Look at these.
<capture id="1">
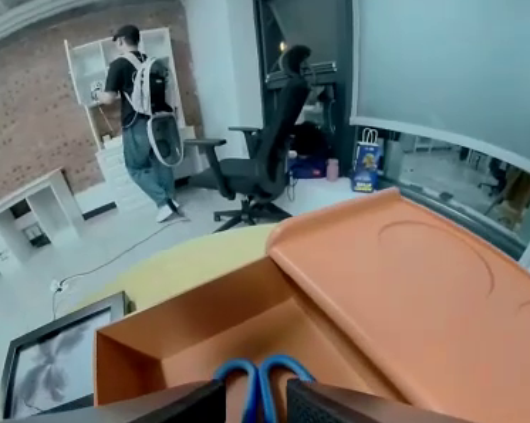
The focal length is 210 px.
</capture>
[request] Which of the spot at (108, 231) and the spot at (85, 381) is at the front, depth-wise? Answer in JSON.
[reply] {"answer": "spot at (85, 381)"}
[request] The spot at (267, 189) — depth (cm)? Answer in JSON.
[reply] {"answer_cm": 127}
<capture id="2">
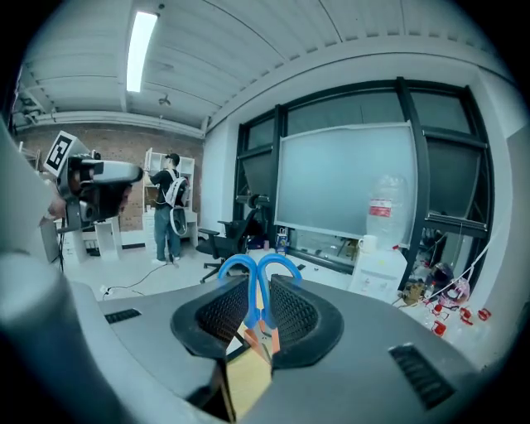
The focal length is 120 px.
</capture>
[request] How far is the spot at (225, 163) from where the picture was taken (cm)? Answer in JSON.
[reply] {"answer_cm": 208}
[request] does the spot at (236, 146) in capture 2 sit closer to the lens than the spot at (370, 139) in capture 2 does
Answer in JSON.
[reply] {"answer": false}
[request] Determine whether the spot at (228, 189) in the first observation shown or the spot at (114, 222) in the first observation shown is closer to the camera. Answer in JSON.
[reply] {"answer": "spot at (228, 189) in the first observation shown"}
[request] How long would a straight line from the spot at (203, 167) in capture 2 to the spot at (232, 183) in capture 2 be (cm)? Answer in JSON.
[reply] {"answer_cm": 111}
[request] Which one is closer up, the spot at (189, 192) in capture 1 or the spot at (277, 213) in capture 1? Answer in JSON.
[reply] {"answer": "spot at (277, 213) in capture 1"}
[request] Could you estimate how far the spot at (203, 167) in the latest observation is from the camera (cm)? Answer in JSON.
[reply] {"answer_cm": 269}
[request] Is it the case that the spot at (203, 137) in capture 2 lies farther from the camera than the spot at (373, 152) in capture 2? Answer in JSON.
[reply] {"answer": true}
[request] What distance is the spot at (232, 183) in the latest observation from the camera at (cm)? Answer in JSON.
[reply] {"answer_cm": 225}
